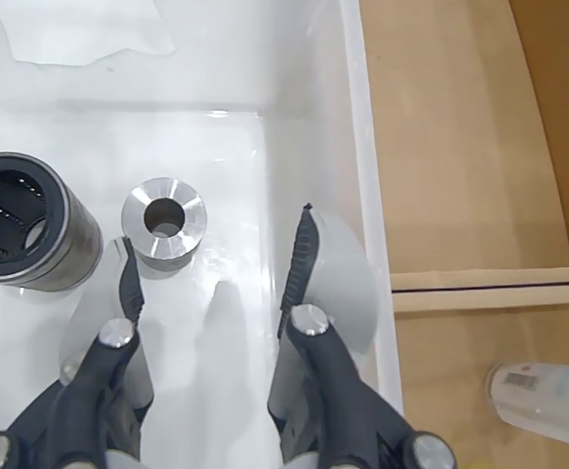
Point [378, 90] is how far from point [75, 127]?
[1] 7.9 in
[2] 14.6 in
[1]
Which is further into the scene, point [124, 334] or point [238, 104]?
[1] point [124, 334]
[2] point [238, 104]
[2]
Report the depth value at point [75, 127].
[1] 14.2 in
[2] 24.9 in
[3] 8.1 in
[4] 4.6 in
[3]
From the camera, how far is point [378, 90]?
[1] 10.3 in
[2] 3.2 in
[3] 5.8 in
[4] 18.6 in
[1]
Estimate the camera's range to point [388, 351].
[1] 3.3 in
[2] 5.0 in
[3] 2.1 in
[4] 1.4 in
[2]
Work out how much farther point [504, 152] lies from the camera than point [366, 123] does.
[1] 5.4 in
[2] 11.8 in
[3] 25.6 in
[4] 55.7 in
[1]
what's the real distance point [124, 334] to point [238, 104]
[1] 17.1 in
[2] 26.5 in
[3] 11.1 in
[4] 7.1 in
[4]
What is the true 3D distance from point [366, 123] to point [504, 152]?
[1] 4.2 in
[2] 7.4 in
[2]
